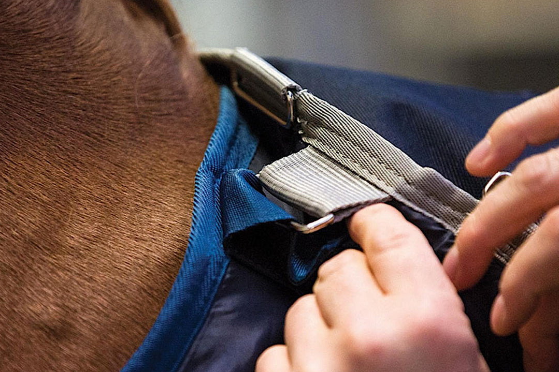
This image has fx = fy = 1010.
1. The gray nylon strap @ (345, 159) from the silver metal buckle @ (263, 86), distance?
About 65 millimeters, straight-line.
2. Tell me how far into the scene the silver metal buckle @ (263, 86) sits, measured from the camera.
Around 423 millimeters.
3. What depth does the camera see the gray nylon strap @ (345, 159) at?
I'd estimate 375 millimeters.
